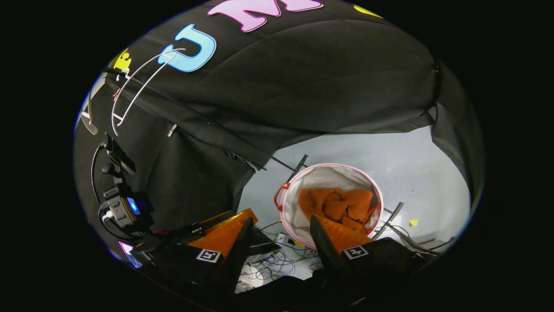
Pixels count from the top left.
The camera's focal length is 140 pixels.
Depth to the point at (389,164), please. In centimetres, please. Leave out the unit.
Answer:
63.1
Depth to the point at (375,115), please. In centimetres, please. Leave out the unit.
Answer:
64.1
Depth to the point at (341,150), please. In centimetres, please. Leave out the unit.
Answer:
92.4
